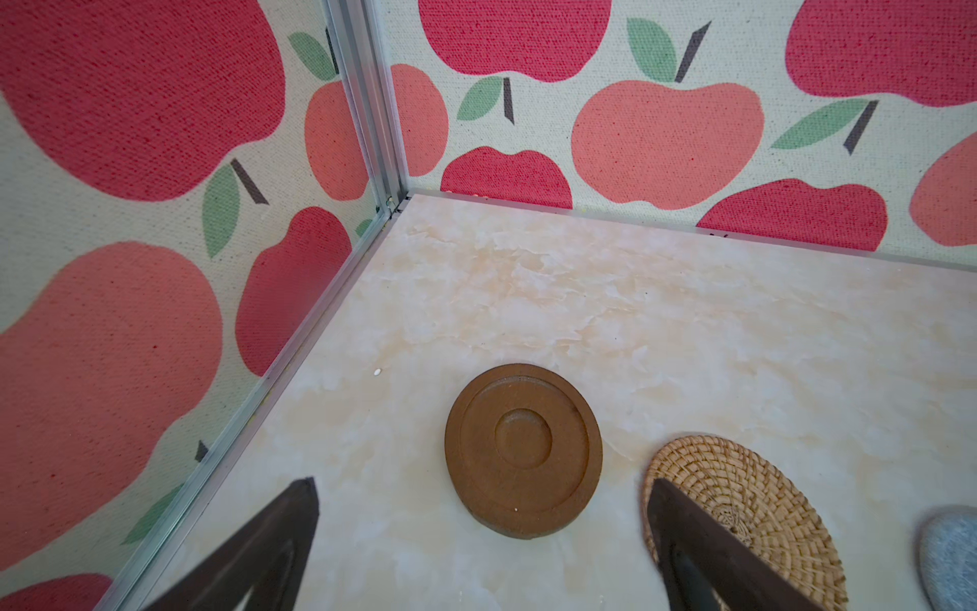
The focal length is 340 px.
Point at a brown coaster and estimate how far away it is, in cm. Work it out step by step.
Location: (524, 450)
Edge pixels: (448, 469), (599, 431)
Apparent size = √((599 - 448)² + (469 - 431)²) = 156 px
Actual size ≈ 10.7 cm
Depth = focal length × actual size / apparent size = 340 × 10.7 / 156 = 23.3 cm
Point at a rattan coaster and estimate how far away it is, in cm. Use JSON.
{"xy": [738, 487], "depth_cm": 22.0}
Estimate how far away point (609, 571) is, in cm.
20.0
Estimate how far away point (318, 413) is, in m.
0.266
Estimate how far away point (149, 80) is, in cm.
21.2
